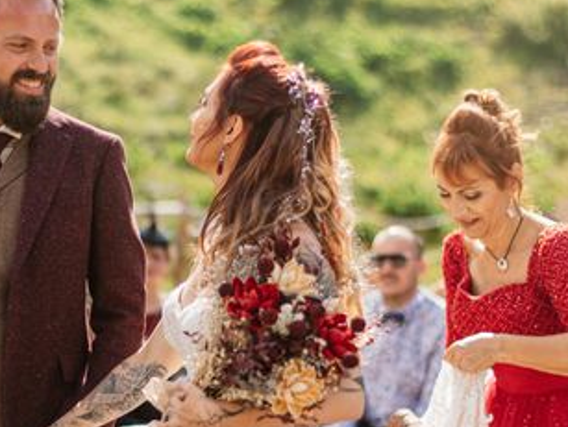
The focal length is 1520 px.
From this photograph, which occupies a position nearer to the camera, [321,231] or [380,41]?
[321,231]

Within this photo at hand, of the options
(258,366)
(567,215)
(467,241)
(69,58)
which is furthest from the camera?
(69,58)

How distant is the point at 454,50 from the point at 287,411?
967 inches

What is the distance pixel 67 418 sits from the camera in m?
3.03

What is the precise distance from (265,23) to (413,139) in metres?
3.91

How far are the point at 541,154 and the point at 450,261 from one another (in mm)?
20563

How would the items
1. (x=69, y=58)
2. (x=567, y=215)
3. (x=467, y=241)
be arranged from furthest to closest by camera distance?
1. (x=69, y=58)
2. (x=567, y=215)
3. (x=467, y=241)

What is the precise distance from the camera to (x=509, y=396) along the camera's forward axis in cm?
413

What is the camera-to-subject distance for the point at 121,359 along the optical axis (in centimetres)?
318

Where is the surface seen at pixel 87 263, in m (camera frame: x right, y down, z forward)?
(-0.41, 0.11, 3.19)

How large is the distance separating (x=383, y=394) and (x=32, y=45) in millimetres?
3439

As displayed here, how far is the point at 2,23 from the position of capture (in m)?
3.09

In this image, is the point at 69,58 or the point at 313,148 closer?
the point at 313,148

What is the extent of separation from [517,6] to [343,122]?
467 centimetres

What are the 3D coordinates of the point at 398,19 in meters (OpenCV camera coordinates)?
(2.11, -3.59, 28.13)

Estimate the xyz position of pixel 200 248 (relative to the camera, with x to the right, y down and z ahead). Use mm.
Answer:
(-179, 75, 3254)

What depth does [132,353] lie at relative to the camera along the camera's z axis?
10.5 ft

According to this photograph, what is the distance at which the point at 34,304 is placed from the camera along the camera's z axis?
309cm

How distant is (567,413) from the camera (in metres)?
4.05

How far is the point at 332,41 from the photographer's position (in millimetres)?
26756

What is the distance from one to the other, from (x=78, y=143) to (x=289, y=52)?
22664mm

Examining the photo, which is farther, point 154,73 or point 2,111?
point 154,73

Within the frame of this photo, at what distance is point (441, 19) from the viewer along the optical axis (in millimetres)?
28253
